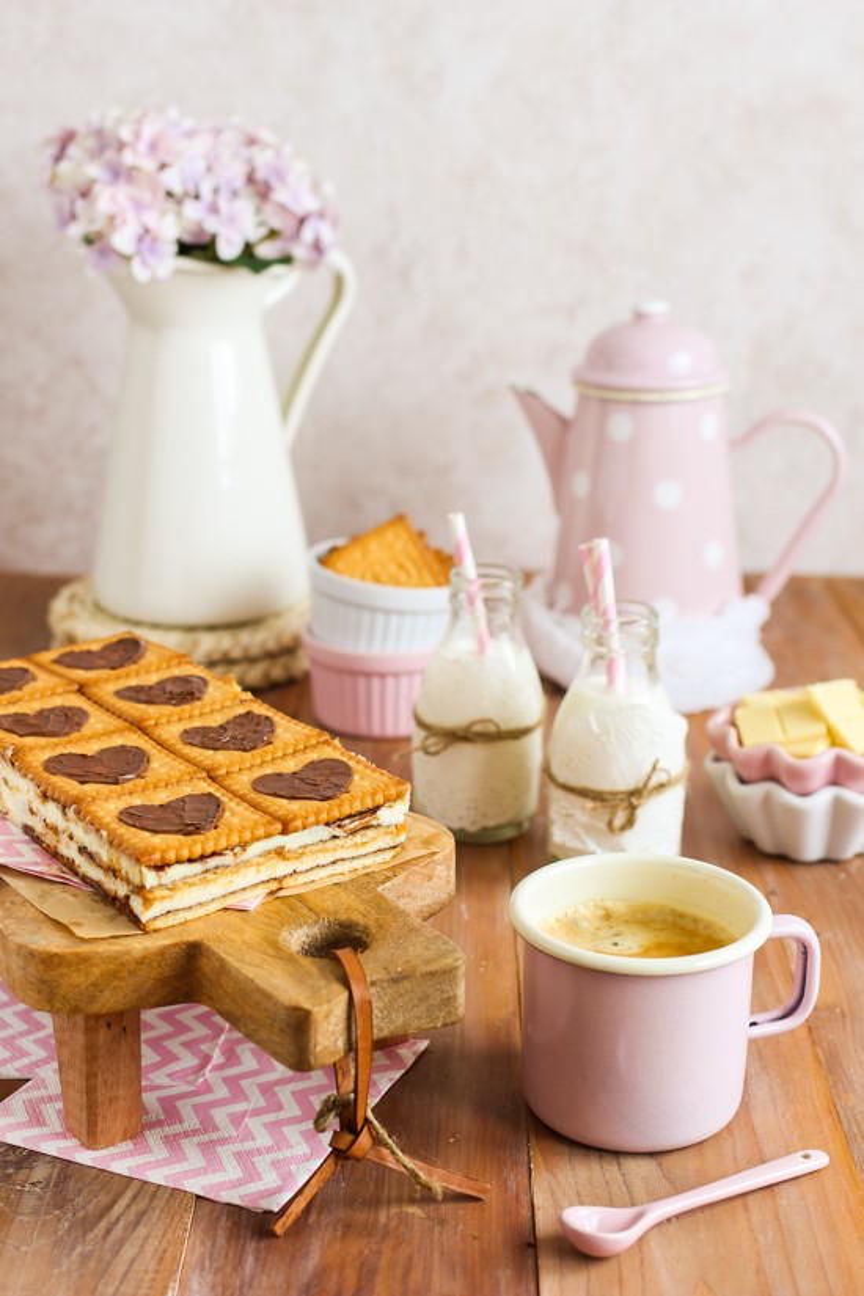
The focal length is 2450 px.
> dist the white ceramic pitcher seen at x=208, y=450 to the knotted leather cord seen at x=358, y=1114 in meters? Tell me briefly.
roughly 0.51 m
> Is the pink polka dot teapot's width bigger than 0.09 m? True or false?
True
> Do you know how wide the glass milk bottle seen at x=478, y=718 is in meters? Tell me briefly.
Roughly 0.06 m.
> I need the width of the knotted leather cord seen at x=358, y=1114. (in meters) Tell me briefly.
Probably around 0.07 m.
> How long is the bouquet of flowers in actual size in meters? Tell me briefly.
0.15 m, roughly.
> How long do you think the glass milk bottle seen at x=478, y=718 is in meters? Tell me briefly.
Around 0.13 m long.
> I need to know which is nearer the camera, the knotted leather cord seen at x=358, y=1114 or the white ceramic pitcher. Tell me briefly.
Pretty sure it's the knotted leather cord.
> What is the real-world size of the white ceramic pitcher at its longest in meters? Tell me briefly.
Somewhere around 0.20 m.
